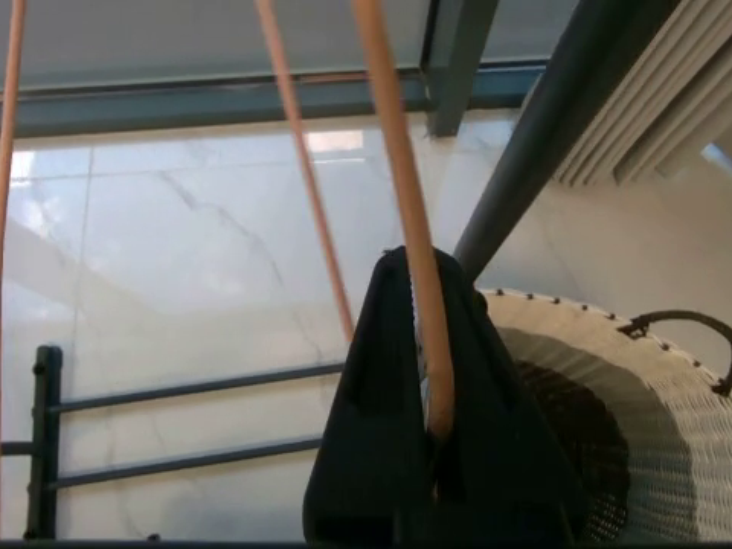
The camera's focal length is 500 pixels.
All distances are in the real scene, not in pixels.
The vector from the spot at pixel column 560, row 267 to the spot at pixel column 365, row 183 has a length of 54.0 cm.
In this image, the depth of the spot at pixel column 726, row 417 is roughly 69.1 cm.
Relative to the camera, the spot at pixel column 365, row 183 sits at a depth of 127.1 cm.
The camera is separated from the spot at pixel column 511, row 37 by 118.2 cm.
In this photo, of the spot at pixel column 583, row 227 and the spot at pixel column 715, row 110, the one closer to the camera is the spot at pixel column 715, row 110.
